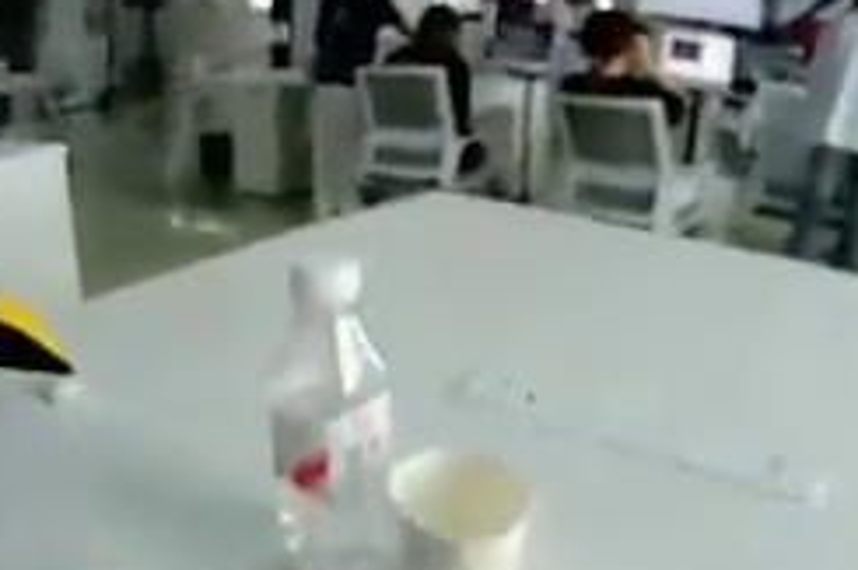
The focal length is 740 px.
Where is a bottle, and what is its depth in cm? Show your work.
Location: (327, 382)
Opposite edges: (271, 424), (390, 424)
Size in the image = 390 − 271 = 119 px
True size ≈ 5.8 cm
Depth = focal length × true size / size in the image = 740 × 5.8 / 119 = 36.1 cm
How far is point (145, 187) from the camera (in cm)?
469.2
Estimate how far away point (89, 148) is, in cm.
444.8
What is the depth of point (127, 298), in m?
0.768
